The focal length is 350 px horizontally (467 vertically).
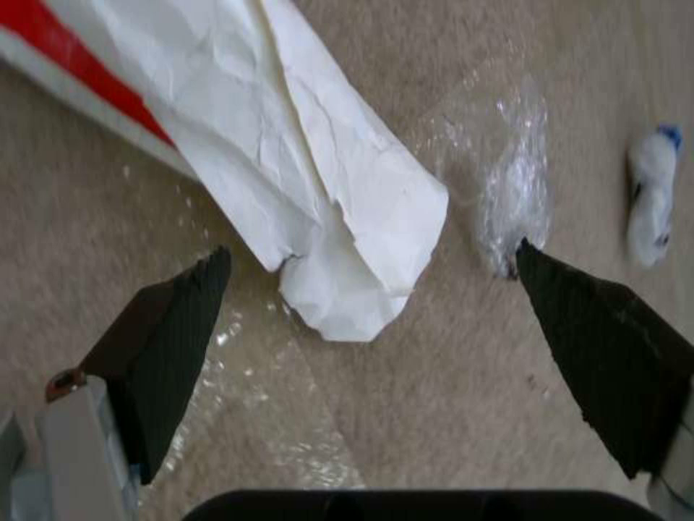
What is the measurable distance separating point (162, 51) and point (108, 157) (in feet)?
0.252

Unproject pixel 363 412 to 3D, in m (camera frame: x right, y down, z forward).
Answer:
(0.010, 0.075, 0.237)

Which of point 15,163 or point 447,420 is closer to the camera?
point 15,163

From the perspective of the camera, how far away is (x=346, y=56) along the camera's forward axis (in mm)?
239

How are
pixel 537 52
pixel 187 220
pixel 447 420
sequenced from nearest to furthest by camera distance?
pixel 187 220
pixel 447 420
pixel 537 52

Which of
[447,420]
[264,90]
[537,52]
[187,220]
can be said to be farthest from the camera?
[537,52]

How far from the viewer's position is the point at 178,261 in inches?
7.00

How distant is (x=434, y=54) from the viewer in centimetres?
28.7

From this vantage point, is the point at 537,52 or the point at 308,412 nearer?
the point at 308,412

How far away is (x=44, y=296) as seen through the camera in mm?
149

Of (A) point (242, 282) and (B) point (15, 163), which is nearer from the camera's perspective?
(B) point (15, 163)

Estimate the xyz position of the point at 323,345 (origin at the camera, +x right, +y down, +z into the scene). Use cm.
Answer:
(-1.6, 3.9, 22.2)

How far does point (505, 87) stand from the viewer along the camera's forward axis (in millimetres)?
341

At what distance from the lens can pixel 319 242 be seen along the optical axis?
15.5 cm

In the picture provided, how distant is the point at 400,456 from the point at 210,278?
193 mm

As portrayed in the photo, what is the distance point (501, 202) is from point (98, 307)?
26.6 cm

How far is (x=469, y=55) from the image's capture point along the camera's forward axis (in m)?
0.312

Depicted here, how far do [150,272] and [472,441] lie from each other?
261 millimetres

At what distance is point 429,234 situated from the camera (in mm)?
199

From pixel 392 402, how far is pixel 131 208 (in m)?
0.184

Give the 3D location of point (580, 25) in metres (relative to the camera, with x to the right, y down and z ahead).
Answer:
(0.286, -0.221, 0.434)

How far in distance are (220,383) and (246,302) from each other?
0.114ft

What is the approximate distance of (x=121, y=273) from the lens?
0.539 ft
